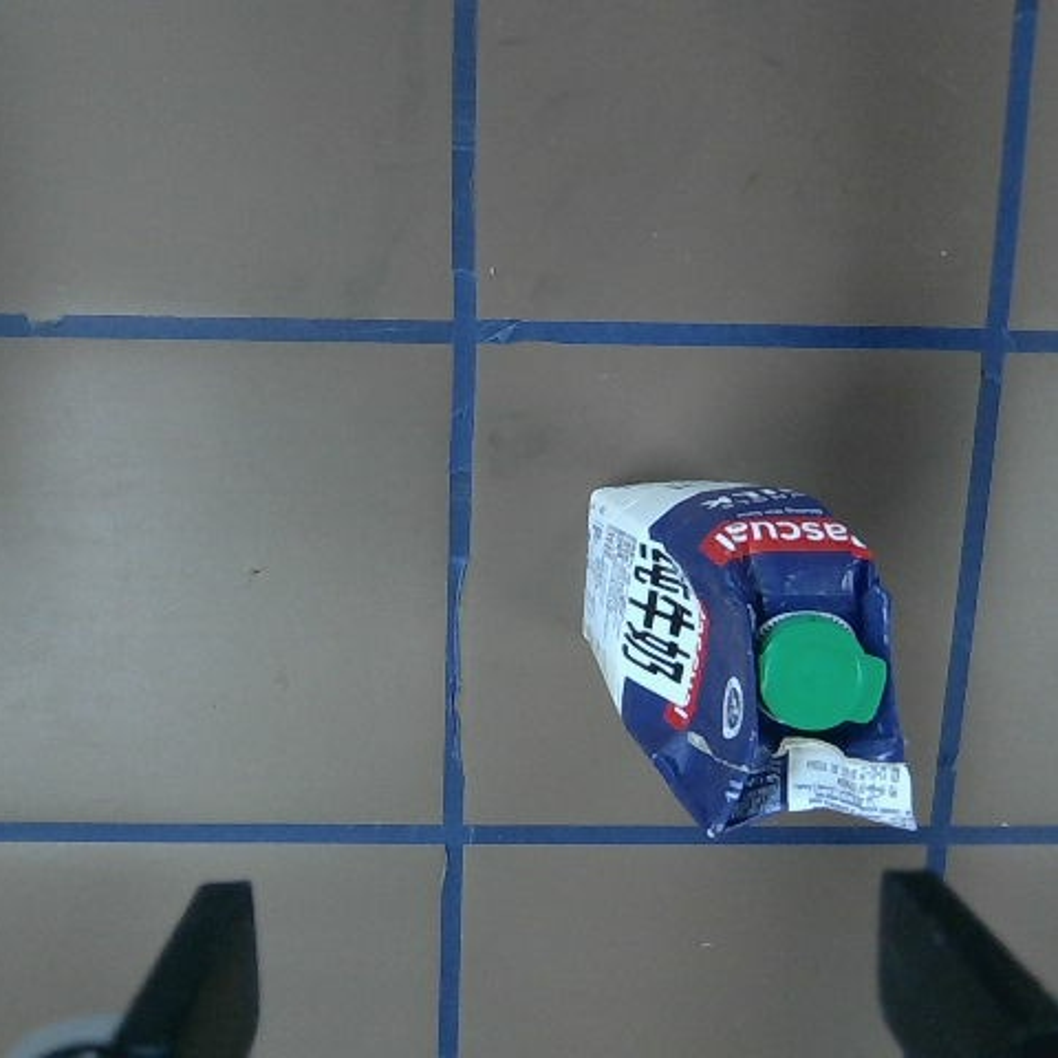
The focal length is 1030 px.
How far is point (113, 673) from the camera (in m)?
0.476
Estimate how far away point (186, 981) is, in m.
0.117
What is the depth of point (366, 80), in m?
0.430
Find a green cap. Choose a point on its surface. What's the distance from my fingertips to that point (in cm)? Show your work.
Where the fingertips would meet: at (560, 898), depth ≈ 16.0 cm
Green cap: at (821, 684), depth ≈ 28.3 cm
Forward = object depth - fingertip depth = 28.3 - 16.0 = 12.3 cm
Right of the fingertips ≈ 8.1 cm
Down from the fingertips ≈ -1.5 cm
Straight-line distance = √(forward² + right² + down²) = √(12.3² + 8.1² + (-1.5)²) = 14.8 cm
